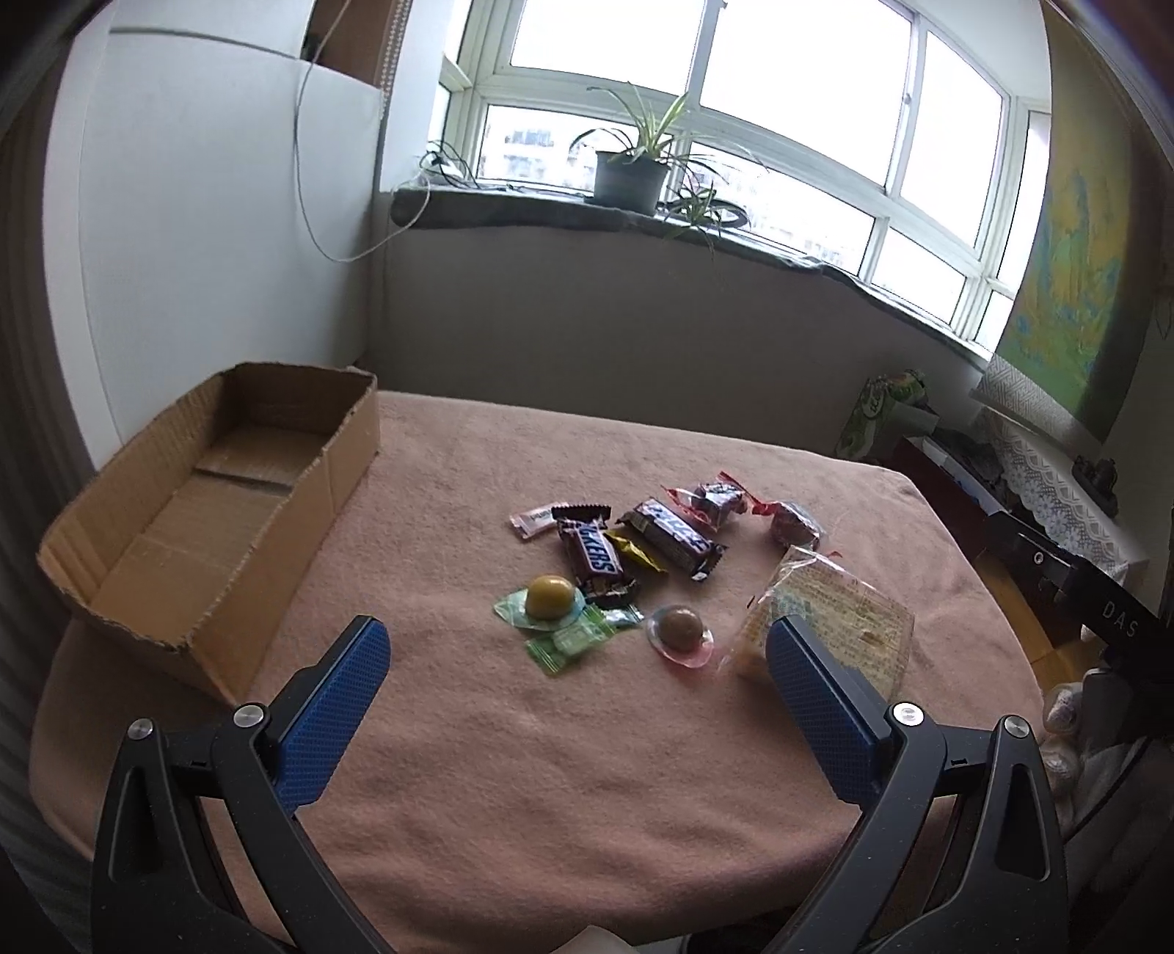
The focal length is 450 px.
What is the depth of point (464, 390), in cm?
87.4
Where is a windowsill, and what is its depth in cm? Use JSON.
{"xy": [495, 207], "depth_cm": 66.5}
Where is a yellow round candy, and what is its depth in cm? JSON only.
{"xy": [548, 594], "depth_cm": 24.9}
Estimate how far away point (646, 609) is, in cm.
27.5
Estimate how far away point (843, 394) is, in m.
0.93
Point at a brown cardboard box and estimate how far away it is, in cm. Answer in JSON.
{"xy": [263, 448], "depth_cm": 31.5}
